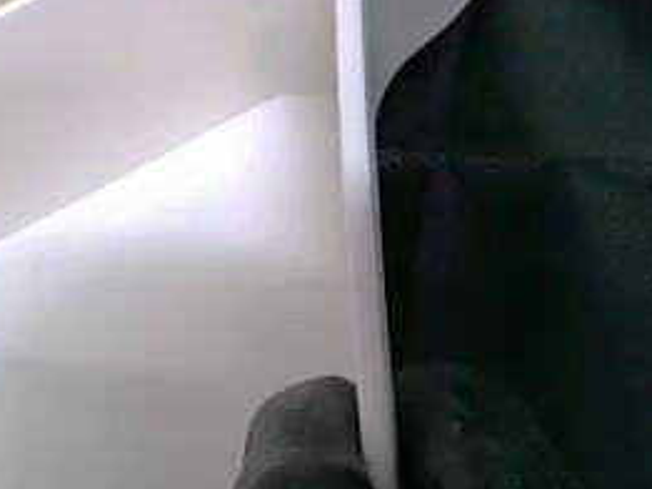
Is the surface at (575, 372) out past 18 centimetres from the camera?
no
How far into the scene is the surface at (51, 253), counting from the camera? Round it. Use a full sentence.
Measured from the camera, the surface at (51, 253) is 15 centimetres away.
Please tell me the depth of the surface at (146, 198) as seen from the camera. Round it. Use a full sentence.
The scene depth at the surface at (146, 198) is 15 centimetres.
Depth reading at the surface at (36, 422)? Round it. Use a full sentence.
The surface at (36, 422) has a depth from the camera of 13 centimetres.
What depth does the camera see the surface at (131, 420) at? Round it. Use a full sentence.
The surface at (131, 420) appears at a camera distance of 13 centimetres.
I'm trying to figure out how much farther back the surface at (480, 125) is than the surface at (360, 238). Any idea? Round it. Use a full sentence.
From the camera, the surface at (480, 125) is more distant than the surface at (360, 238) by 5 centimetres.
